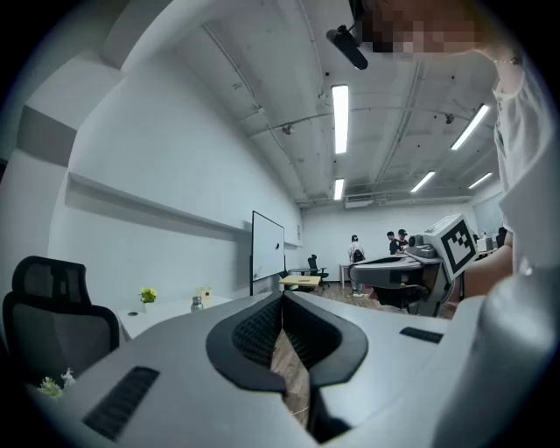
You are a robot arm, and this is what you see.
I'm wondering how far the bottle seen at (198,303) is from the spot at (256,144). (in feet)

Approximately 8.9 feet.

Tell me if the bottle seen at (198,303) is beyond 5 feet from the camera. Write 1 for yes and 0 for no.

0

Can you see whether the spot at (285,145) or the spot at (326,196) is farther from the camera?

The spot at (326,196).

